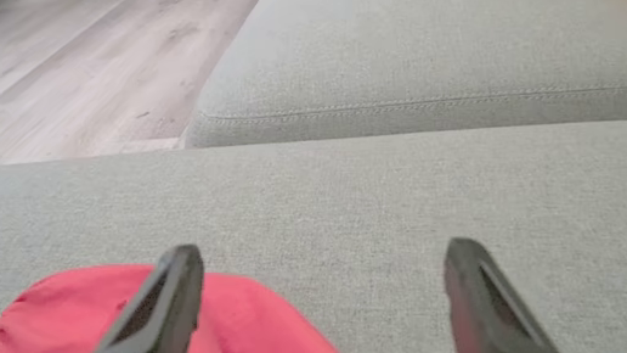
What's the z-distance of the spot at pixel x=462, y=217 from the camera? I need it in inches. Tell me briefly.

The spot at pixel x=462, y=217 appears at a camera distance of 14.1in.

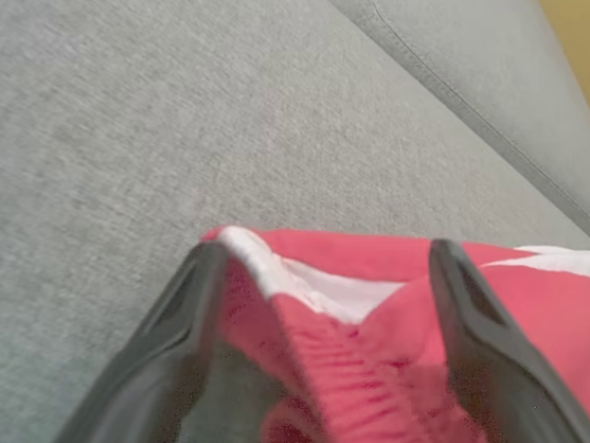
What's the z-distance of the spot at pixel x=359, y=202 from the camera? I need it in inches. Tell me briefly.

The spot at pixel x=359, y=202 appears at a camera distance of 7.4in.

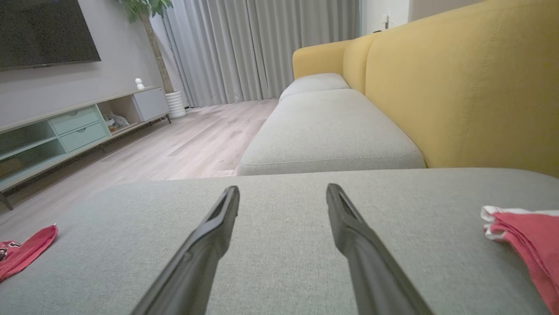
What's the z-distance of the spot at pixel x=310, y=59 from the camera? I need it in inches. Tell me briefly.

The spot at pixel x=310, y=59 appears at a camera distance of 106.8in.

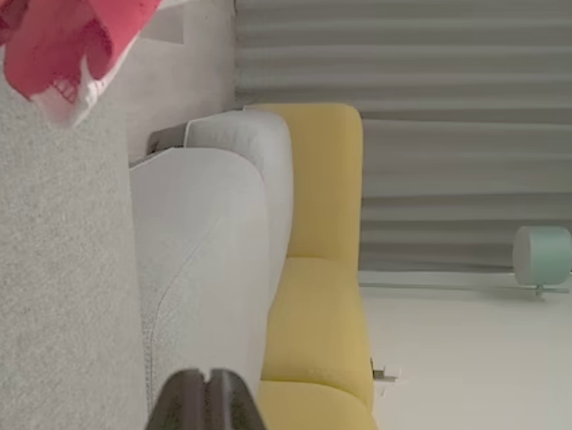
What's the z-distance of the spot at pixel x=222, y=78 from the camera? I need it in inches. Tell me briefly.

The spot at pixel x=222, y=78 appears at a camera distance of 127.8in.

